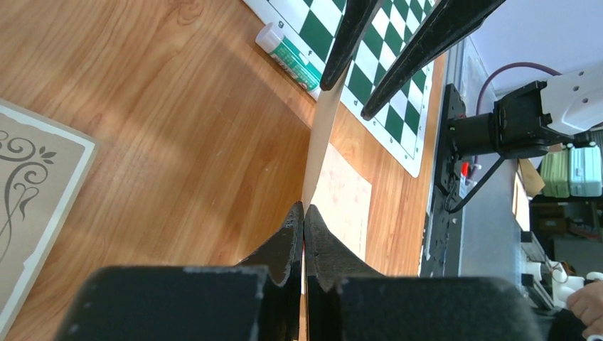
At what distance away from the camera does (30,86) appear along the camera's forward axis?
0.464ft

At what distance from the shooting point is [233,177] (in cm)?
21.2

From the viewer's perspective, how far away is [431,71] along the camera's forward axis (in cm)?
48.7

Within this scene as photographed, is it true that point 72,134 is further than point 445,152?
No

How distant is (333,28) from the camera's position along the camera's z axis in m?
0.313

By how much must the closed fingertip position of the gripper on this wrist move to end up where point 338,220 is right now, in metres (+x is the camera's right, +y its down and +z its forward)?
(0.031, 0.026, 0.135)

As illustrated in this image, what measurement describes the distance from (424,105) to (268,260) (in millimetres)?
429

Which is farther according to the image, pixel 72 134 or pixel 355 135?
pixel 355 135

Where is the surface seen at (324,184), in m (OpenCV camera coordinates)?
(0.016, 0.010, 0.274)

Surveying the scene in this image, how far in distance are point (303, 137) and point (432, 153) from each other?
0.874 feet

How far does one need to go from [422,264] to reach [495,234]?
1.098ft

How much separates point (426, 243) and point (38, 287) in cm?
39.1

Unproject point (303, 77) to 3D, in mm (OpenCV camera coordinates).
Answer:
(-3, -79, 253)

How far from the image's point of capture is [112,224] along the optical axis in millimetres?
158

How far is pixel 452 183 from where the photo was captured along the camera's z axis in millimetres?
467

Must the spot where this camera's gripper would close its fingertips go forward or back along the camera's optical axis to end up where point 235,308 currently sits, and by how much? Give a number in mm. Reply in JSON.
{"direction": "back", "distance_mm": 118}

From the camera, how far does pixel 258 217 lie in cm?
22.3

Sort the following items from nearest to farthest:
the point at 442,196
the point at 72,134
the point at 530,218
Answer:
the point at 72,134
the point at 442,196
the point at 530,218

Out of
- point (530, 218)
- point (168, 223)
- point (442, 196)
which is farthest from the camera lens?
point (530, 218)

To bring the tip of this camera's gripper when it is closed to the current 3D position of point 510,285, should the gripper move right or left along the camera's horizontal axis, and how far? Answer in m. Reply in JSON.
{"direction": "right", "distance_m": 0.024}

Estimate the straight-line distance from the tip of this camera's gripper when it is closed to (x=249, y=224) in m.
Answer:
0.081

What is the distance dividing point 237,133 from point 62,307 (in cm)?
13.6

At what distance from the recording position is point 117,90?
0.167 meters

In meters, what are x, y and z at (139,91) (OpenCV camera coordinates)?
(-0.096, -0.047, 0.175)

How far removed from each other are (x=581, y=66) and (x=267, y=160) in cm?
79.5

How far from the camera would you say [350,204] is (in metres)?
0.300

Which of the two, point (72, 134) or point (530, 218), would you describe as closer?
point (72, 134)
